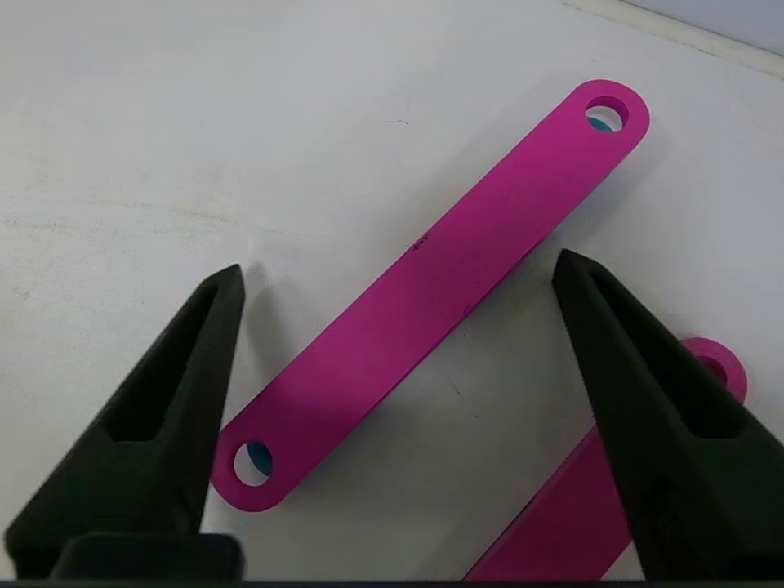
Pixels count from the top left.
[INFO] width of the pink strip at x=318, y=398: 0.8 inches.
[INFO] real length of the pink strip at x=318, y=398: 5.1 inches.
[INFO] depth of the pink strip at x=318, y=398: 4.5 inches.
